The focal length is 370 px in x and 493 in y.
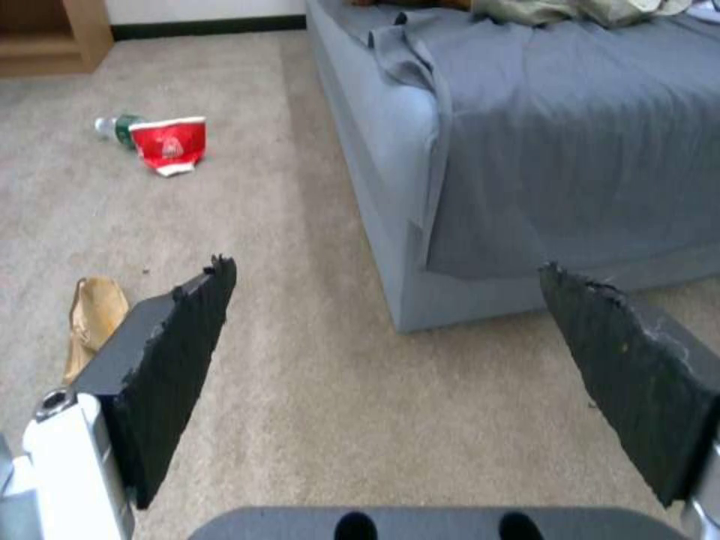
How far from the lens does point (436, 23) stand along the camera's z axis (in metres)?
0.53

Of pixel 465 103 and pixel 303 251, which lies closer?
pixel 465 103

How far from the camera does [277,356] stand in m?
0.58

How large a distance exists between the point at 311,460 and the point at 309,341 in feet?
0.51

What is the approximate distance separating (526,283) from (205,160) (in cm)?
79.7

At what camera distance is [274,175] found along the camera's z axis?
35.82 inches

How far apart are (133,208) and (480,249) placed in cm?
74.9

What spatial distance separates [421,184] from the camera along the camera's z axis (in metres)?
0.41

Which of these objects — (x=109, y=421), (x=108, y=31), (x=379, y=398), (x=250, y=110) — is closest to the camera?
(x=109, y=421)

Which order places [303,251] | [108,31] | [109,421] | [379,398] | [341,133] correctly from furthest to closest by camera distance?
1. [108,31]
2. [341,133]
3. [303,251]
4. [379,398]
5. [109,421]

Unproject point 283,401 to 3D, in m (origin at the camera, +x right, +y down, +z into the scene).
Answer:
(-0.114, 0.141, 0.532)

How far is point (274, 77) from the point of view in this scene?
52.43 inches

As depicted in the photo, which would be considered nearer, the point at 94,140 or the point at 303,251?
the point at 303,251

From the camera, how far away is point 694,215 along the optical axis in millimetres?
514

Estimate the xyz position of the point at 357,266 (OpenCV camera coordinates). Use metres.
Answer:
(-0.008, -0.008, 0.716)

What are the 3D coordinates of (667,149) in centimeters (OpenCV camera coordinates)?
(37.4, -11.3, 44.8)

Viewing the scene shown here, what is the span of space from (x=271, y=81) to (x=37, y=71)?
2.680ft

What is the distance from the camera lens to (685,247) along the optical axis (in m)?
0.55

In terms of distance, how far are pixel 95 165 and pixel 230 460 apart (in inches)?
30.47

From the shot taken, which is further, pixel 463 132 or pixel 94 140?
pixel 94 140

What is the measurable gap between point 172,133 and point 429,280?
2.286 ft

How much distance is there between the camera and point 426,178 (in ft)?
1.32

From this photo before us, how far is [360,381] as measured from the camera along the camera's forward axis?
0.56 meters
